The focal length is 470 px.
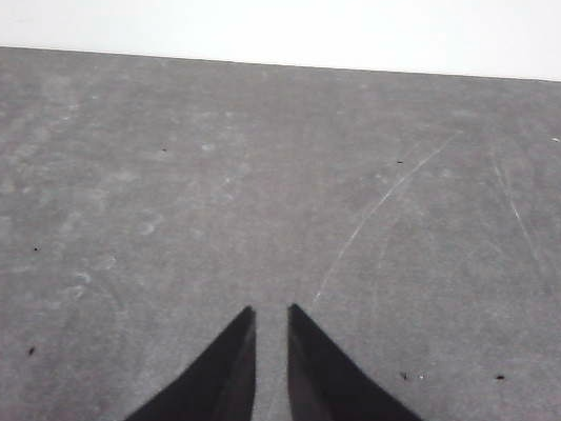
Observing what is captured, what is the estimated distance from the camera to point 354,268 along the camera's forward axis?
32.6 cm

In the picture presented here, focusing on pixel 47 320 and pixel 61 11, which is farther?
pixel 61 11

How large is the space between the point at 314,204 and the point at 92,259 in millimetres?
175

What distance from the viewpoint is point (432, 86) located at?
2.187 ft

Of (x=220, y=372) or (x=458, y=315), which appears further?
(x=458, y=315)

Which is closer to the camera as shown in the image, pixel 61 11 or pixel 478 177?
pixel 478 177

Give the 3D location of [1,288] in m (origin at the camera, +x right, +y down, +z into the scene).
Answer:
(-0.167, 0.047, 0.282)

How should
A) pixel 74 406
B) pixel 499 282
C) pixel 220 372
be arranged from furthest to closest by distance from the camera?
pixel 499 282, pixel 74 406, pixel 220 372

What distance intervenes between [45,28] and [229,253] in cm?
52.7

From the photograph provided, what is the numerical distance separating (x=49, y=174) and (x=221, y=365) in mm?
360

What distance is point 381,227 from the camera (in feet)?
1.211

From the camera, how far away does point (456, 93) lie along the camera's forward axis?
65.2 cm

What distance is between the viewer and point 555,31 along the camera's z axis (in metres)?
0.682

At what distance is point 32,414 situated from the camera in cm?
21.9

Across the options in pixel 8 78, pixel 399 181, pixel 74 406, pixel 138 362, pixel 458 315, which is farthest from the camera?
pixel 8 78

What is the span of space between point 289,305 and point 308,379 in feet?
0.674

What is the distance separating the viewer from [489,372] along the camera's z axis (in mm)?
263

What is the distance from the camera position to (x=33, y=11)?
2.125 feet

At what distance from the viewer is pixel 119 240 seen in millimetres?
330

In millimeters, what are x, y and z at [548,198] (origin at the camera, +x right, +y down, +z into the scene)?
(238, -11, 429)

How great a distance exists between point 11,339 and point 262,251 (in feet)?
0.524

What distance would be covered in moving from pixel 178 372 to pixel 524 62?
0.688m

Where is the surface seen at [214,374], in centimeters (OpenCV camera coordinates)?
(-1.2, 3.0, 8.7)
